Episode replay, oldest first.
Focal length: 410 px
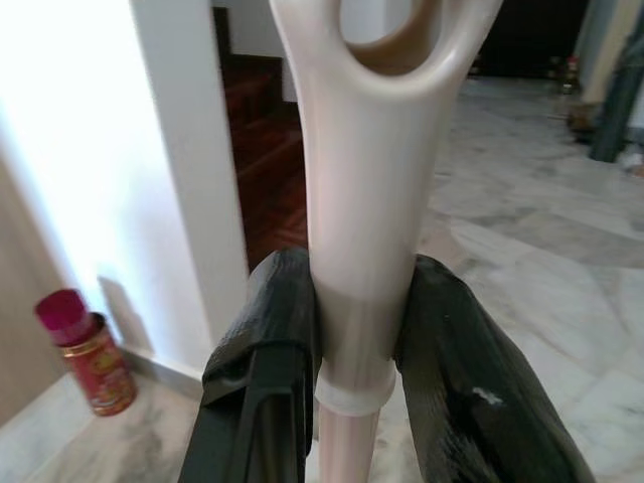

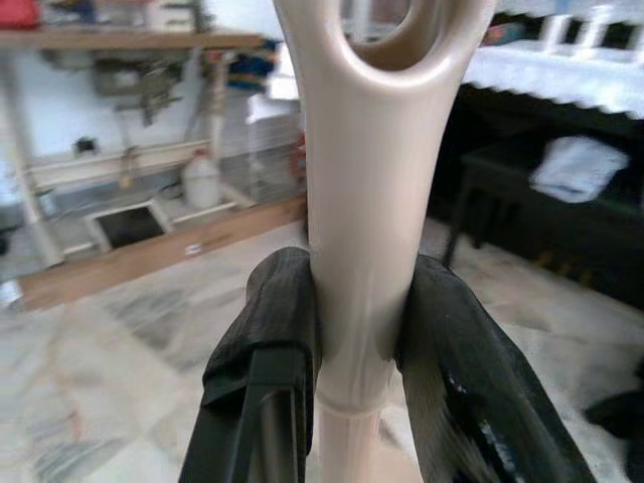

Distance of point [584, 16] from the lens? 1.040 m.
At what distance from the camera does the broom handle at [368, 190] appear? 0.066 m.
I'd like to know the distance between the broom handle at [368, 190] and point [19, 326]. 1.269 m.
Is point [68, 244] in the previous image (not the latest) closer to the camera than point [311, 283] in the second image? No.
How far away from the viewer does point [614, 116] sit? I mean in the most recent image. 0.915 m.
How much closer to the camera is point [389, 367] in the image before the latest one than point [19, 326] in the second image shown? 0.949 m.
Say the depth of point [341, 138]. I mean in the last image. 0.063 m.
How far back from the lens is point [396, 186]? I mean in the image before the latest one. 0.065 m.
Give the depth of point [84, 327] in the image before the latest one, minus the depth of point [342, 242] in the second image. 0.713 m.
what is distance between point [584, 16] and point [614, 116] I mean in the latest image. 0.315 m.
